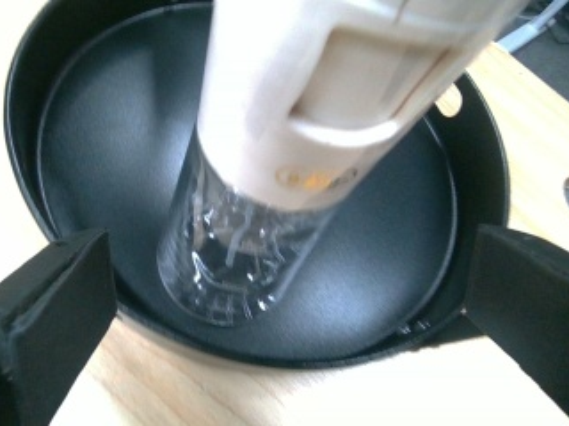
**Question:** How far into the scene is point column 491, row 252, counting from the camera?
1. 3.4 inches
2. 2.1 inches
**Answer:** 1.

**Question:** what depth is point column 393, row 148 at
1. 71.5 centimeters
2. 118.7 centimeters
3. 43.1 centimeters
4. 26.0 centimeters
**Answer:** 4.

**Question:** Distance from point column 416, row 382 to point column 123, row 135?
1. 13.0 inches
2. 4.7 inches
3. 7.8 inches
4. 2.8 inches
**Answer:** 3.

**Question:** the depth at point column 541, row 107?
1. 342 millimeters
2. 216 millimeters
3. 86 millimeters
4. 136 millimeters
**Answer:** 1.

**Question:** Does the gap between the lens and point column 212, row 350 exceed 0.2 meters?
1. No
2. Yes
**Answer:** 1.

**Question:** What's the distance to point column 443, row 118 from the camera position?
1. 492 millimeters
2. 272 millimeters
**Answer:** 2.

